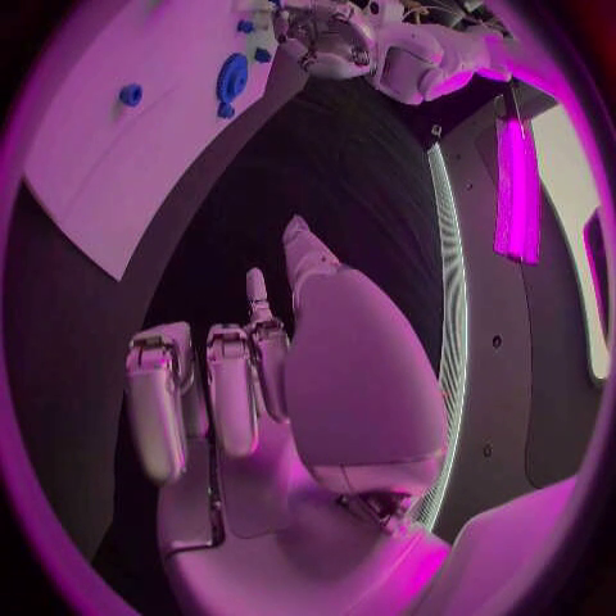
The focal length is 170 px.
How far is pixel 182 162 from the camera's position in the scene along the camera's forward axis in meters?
0.174

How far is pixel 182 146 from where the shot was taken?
0.509 feet
